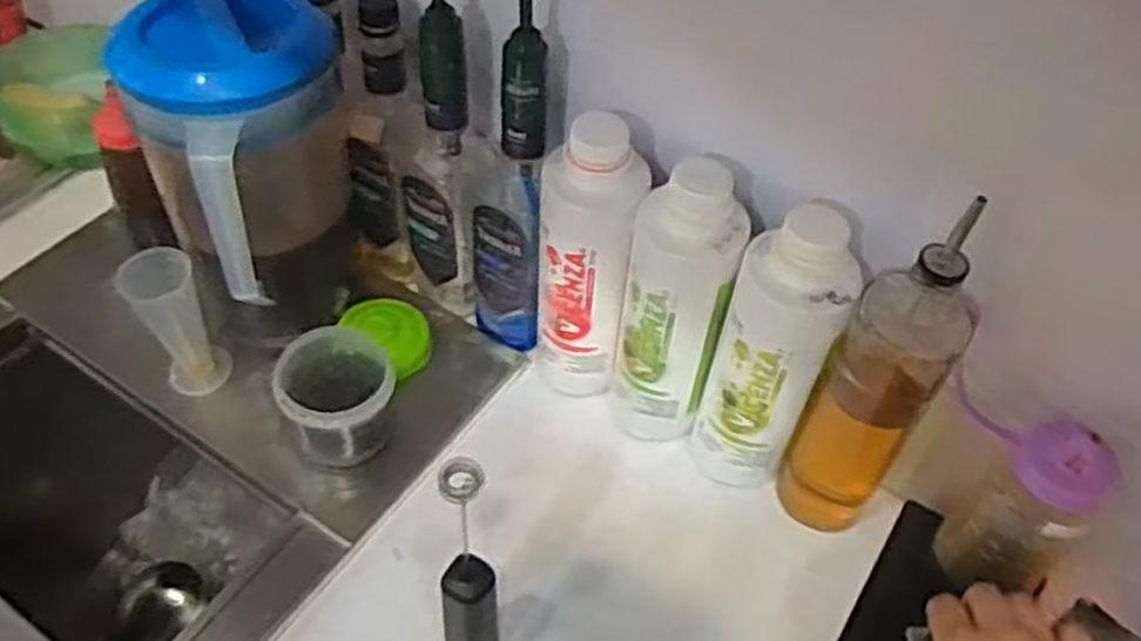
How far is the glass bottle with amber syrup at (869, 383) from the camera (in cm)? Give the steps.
Edge pixels: (987, 200), (788, 515)
True span ≈ 25.8 cm
Apparent span = sqrt((987 - 788)^2 + (515 - 200)^2) = 373 px
Focal length ≈ 920 px
Depth = focal length * true span / apparent span = 920 * 25.8 / 373 = 63.6 cm
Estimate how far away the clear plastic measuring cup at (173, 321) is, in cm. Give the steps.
Edge pixels: (138, 251), (218, 389)
True span ≈ 12.8 cm
Apparent span = sqrt((218 - 138)^2 + (389 - 251)^2) = 160 px
Depth = focal length * true span / apparent span = 920 * 12.8 / 160 = 73.6 cm
